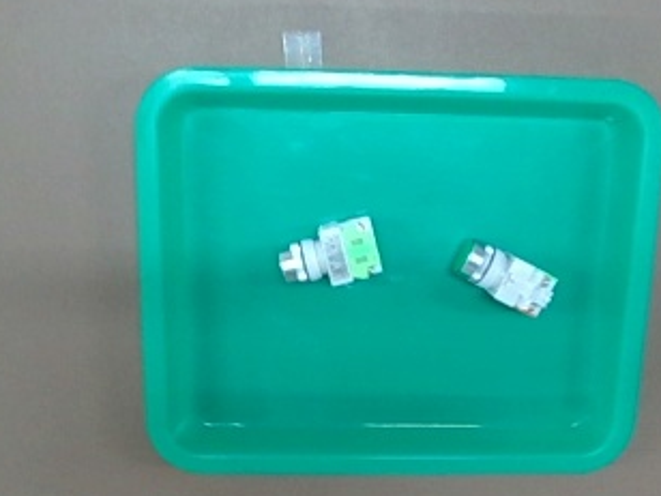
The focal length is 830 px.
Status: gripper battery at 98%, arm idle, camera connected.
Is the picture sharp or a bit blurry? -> A bit blurry.
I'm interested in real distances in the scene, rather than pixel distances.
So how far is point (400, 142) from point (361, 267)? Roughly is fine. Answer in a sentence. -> The actual distance between point (400, 142) and point (361, 267) is close to 9 centimetres.
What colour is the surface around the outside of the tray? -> The surface around the tray is a dull greyish brown.
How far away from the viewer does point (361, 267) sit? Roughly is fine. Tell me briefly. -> Point (361, 267) has a depth from the camera of 54 centimetres.
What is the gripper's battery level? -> 98%
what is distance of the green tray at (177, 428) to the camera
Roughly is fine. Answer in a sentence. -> The scene depth at the green tray at (177, 428) is 55 centimetres.
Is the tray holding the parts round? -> No, the tray is rectangular with rounded corners.
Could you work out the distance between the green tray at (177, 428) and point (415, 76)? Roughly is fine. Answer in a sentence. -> A string stretched from the green tray at (177, 428) to point (415, 76) would measure 27 centimetres.
